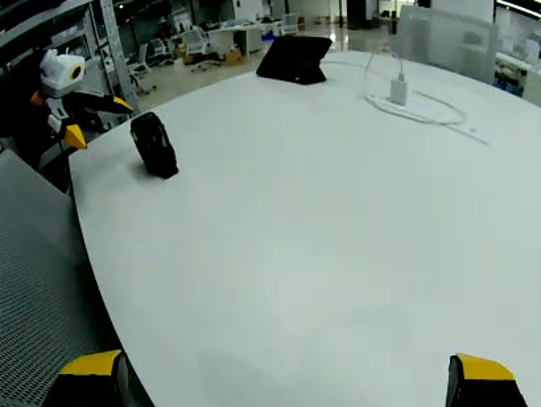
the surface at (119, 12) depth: 411.2 centimeters
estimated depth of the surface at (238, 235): 28.2 centimeters
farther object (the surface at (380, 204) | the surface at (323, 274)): the surface at (380, 204)
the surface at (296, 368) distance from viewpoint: 17.4 centimeters
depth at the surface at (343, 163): 36.1 centimeters
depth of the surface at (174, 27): 467.9 centimeters
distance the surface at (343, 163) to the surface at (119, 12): 628.3 centimeters
